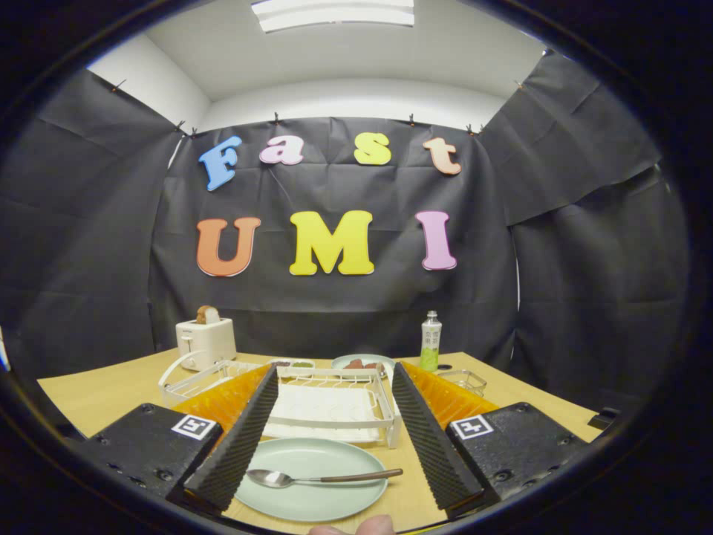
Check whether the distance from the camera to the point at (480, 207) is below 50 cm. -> No.
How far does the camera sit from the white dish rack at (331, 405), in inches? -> 15.8
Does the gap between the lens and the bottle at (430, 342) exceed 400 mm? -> Yes.
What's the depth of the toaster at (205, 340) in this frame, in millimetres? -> 537
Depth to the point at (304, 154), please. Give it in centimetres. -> 102.8
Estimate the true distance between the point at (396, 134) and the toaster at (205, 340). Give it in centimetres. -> 138.8
